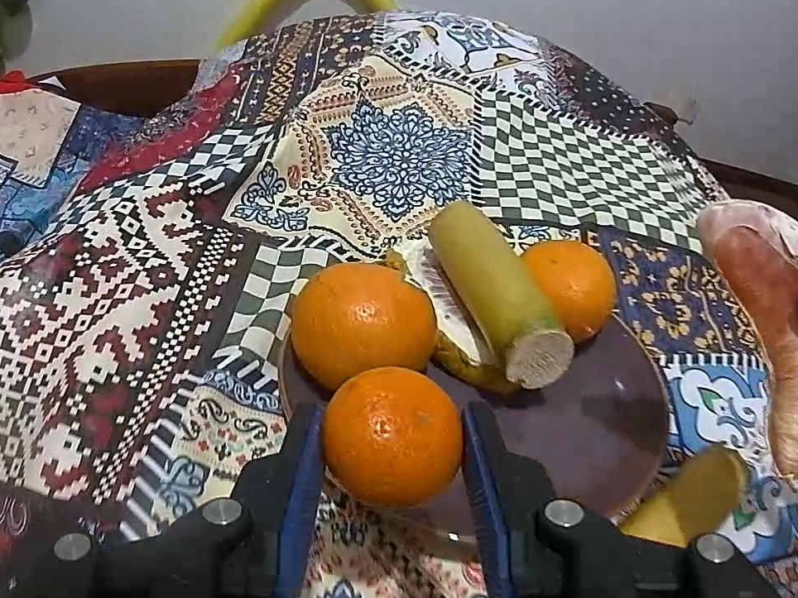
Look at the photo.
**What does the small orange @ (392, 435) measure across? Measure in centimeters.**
3.1 centimeters

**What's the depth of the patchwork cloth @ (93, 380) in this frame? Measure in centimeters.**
19.8 centimeters

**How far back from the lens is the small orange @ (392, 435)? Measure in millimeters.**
103 millimeters

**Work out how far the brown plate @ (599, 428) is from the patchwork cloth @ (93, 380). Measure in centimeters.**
23.9 centimeters

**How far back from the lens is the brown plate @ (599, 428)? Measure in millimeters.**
229 millimeters

